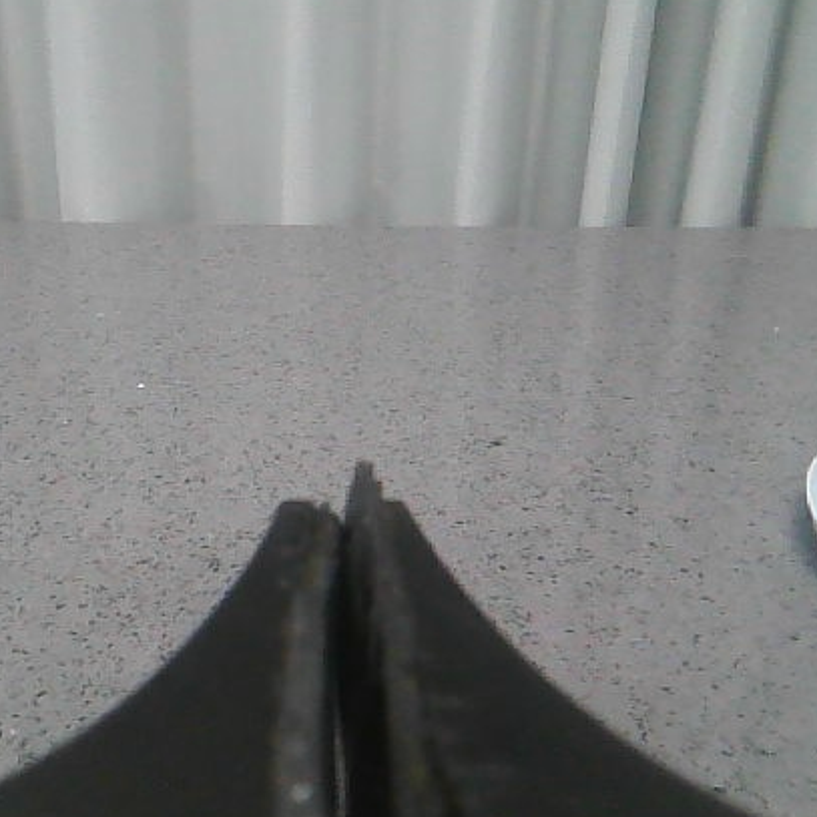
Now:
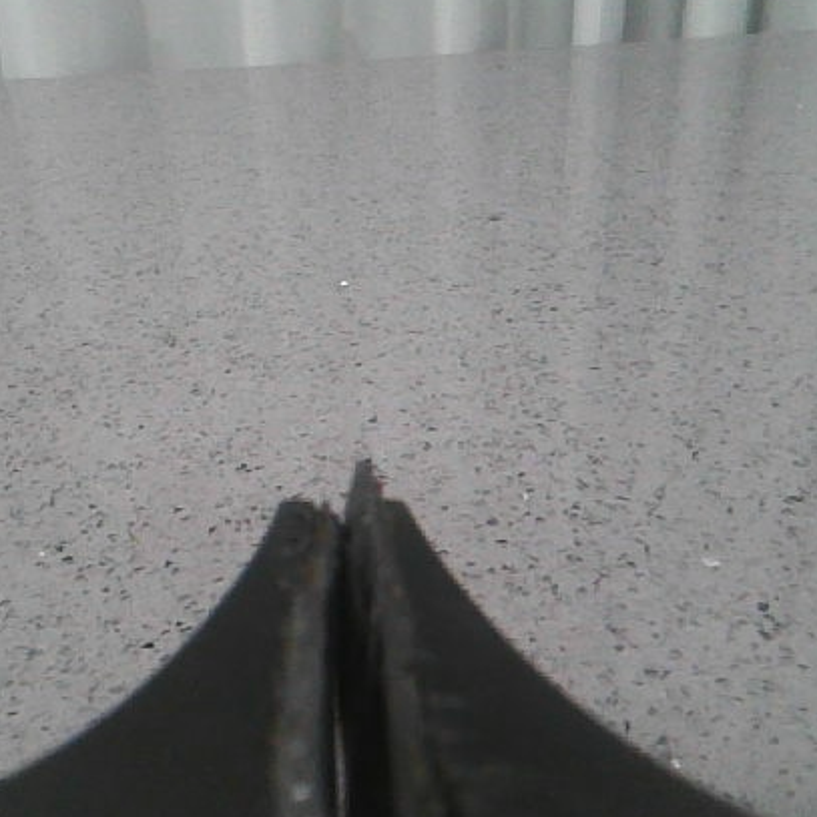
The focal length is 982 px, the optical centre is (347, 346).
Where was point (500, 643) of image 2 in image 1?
on the gripper
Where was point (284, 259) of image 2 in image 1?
[310, 474]
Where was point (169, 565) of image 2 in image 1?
hidden
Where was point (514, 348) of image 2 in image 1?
[502, 600]
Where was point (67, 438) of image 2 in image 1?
[125, 669]
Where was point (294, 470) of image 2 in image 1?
hidden
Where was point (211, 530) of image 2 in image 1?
hidden
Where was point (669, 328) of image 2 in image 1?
[634, 590]
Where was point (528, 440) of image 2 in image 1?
hidden
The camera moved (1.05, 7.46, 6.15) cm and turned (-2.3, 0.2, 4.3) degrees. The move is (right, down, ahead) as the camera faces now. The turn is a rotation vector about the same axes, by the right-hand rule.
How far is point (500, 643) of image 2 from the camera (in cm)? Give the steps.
Same point in image 1: it moves with the camera, so can't triangulate
Depth ≈ 8.6 cm
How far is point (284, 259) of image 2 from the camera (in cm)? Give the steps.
Same point in image 1: (310, 474)
Lens distortion: small
Without the rotation = (310, 474) rotated by (2.3, -0.2, -4.3) degrees = (315, 437)
Parallax in y = 437 − 259 = 178 px
Pixels from centre = 437 − 346 = 91 px
Depth = (focal length × move down − pixels from centre × move ahead) ÷ parallax = (982 × 7.46 − 91 × 6.15) ÷ 178 = (7325.72 − 559.65) ÷ 178 = 6766.07 ÷ 178 = 38.0 cm
